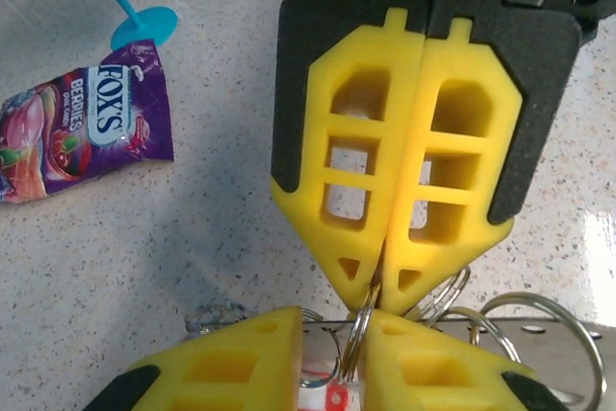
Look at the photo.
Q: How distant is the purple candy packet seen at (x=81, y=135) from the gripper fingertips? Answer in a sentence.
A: It measures 29.2 cm.
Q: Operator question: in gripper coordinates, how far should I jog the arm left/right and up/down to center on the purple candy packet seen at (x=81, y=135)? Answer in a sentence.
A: Go 19.4 cm left and 3.1 cm down.
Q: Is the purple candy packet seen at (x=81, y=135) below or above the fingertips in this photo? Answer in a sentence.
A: The purple candy packet seen at (x=81, y=135) appears above the fingertips in the photo.
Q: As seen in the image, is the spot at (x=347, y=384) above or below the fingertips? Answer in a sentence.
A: In the image, the spot at (x=347, y=384) is below the fingertips.
